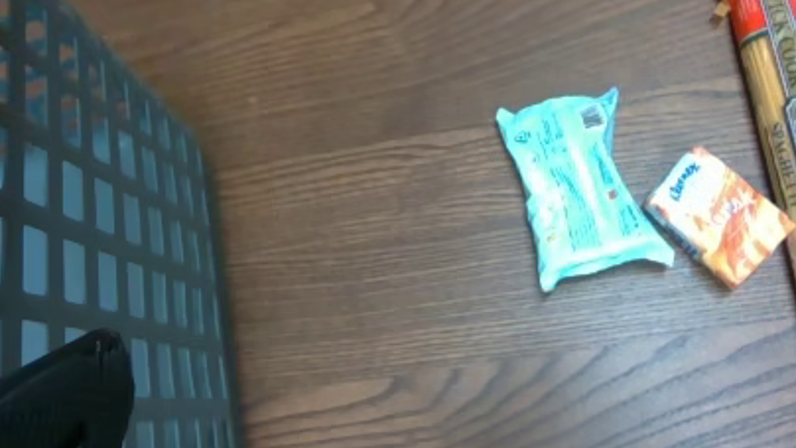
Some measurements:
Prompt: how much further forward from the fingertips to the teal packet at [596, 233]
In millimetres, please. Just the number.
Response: 255

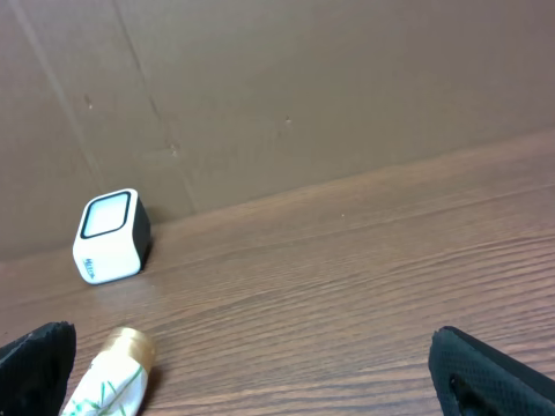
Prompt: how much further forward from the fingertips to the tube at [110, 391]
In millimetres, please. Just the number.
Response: 129

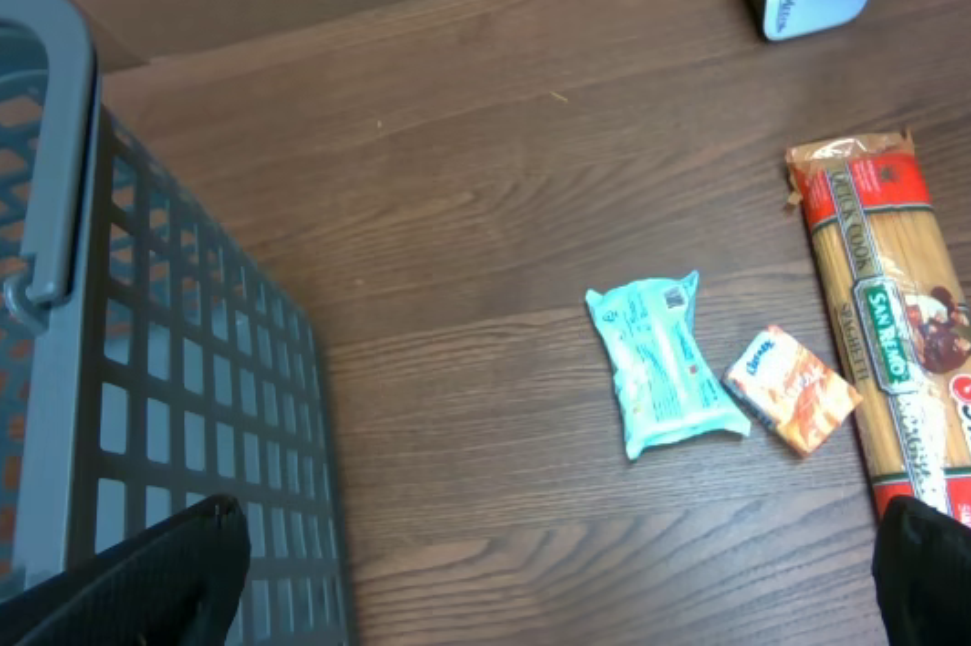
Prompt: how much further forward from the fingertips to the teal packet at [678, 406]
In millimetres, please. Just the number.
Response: 255

